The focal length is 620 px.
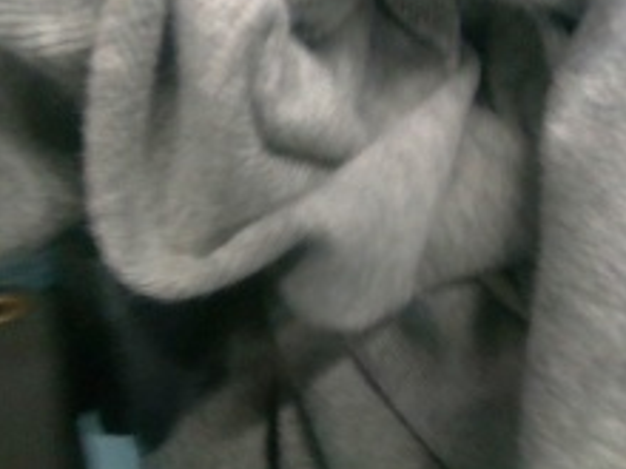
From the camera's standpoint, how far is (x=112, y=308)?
0.085 metres

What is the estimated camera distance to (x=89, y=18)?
8.0cm

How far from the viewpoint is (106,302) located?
85 millimetres

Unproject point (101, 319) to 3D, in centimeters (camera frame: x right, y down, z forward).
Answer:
(-2.8, 1.1, 8.5)

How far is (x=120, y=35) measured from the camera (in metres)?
0.078

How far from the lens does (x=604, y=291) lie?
0.236 feet

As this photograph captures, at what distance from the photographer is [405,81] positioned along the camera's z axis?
0.087 m

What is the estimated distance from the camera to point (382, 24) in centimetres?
8.8

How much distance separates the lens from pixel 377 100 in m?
0.087

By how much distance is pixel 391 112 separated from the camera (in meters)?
0.087

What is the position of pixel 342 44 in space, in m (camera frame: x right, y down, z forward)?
(0.004, -0.027, 0.087)

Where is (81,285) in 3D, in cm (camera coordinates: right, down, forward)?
(-3.1, 0.7, 8.6)
